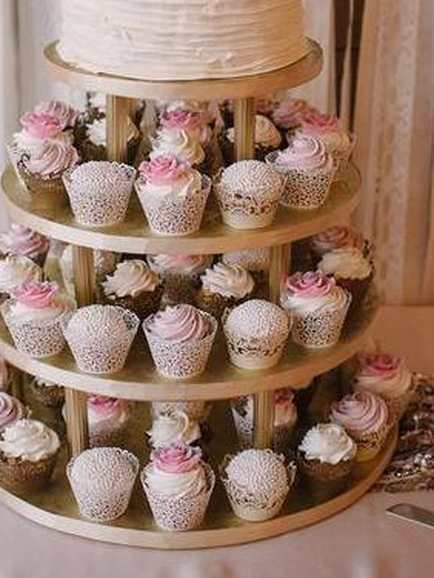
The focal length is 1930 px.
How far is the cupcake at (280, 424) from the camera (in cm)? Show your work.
Endpoints: (232, 417), (298, 417)
Real size ≈ 7.0 cm
Size in pixels = 298 - 232 = 66 px
Depth = focal length × real size / size in pixels = 1930 × 7.0 / 66 = 204.7 cm
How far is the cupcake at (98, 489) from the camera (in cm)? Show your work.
Endpoints: (102, 446), (102, 523)
Real size ≈ 7.8 cm
Size in pixels = 523 - 446 = 77 px
Depth = focal length × real size / size in pixels = 1930 × 7.8 / 77 = 195.5 cm
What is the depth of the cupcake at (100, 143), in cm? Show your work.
Endpoints: (84, 138), (137, 138)
Real size ≈ 5.5 cm
Size in pixels = 137 - 84 = 53 px
Depth = focal length × real size / size in pixels = 1930 × 5.5 / 53 = 200.3 cm
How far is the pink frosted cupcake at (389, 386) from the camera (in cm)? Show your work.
Endpoints: (360, 357), (409, 401)
Real size ≈ 7.2 cm
Size in pixels = √((409 - 360)² + (401 - 357)²) = 66 px
Depth = focal length × real size / size in pixels = 1930 × 7.2 / 66 = 210.5 cm
